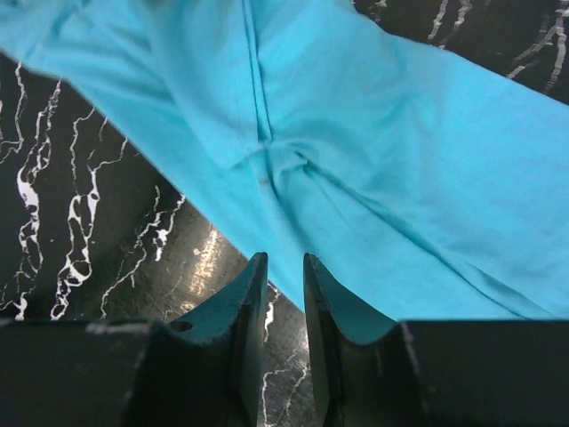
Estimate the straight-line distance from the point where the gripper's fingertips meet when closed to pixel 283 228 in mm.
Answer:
93

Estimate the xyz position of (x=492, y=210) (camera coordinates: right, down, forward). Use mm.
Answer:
(129, -4, 217)

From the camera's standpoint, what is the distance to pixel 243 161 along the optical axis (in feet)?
0.804

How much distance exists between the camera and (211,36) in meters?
0.235

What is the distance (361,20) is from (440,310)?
0.193 m

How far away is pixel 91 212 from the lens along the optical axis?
28.1cm

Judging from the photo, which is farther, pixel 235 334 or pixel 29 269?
pixel 29 269

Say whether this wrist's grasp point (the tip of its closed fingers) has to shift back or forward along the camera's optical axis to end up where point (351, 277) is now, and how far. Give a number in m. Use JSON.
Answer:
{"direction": "forward", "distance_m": 0.091}

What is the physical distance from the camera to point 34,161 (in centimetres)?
28.6

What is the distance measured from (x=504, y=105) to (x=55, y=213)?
34.2cm

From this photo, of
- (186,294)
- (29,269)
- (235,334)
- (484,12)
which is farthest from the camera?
(29,269)

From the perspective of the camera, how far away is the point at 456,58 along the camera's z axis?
0.212 m

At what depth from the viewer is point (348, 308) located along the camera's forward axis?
88 millimetres

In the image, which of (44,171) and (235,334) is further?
(44,171)

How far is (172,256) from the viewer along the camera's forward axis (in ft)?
0.893

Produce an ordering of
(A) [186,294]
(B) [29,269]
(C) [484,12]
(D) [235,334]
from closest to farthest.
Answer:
1. (D) [235,334]
2. (C) [484,12]
3. (A) [186,294]
4. (B) [29,269]

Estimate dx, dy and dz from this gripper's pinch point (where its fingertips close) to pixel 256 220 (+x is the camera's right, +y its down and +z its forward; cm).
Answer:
(-2.1, -1.7, 10.2)

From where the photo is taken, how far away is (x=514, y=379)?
31 millimetres

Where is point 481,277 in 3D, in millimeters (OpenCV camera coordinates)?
(125, 39, 223)

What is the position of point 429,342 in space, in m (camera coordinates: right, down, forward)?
(0.014, 0.012, 0.034)

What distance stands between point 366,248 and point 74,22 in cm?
27.3

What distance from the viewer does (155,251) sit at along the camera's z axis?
0.275 m

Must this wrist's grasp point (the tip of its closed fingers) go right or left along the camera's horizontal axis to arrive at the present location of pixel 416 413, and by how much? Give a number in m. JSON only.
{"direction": "right", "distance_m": 0.016}

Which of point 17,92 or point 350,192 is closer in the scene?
point 350,192

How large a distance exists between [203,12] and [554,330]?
0.265m

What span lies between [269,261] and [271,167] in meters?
0.067

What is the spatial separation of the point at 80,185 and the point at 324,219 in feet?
0.654
